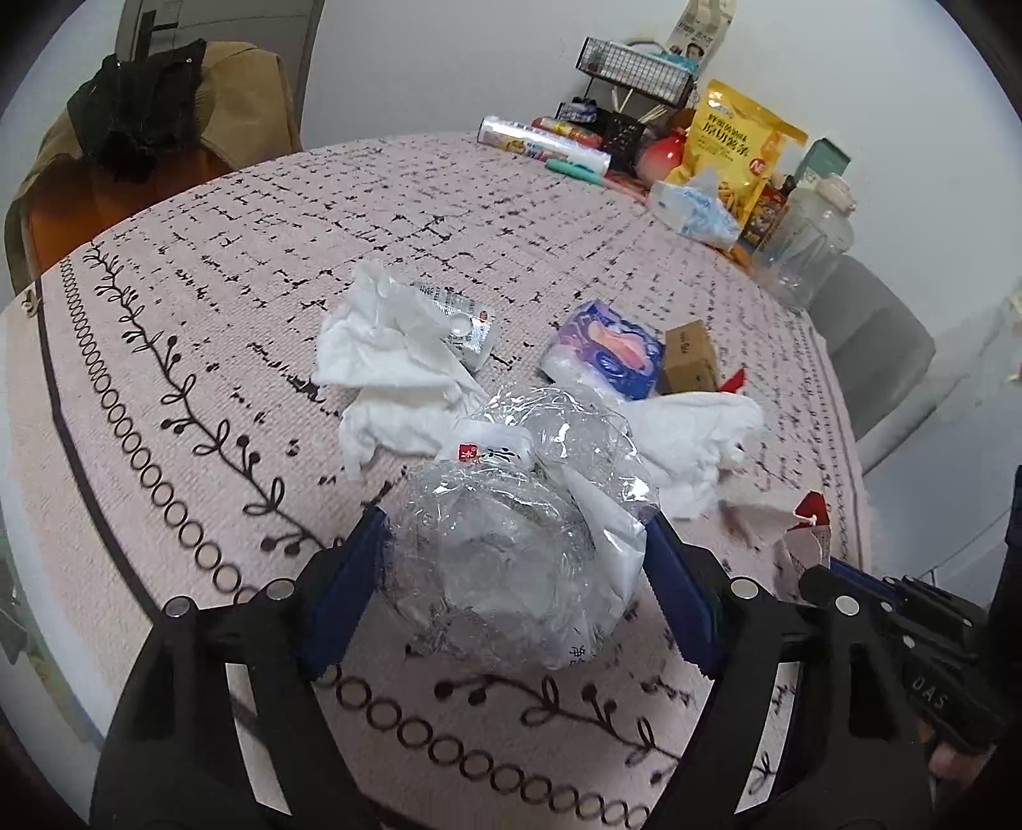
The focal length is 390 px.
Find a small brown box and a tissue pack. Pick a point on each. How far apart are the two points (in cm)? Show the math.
Small brown box: at (690, 361), depth ≈ 19.4 cm
Tissue pack: at (605, 341), depth ≈ 20.4 cm
Offset in the image plane ≈ 4.7 cm
Depth offset = 20.4 - 19.4 = 1.0 cm
Distance = √(offset in the image plane² + depth offset²) = √(4.7² + 1.0²) = 4.8 cm
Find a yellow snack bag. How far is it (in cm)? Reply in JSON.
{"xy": [736, 136], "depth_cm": 49.3}
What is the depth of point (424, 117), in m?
1.008
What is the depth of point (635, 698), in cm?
10.7
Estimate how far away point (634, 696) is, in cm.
10.7
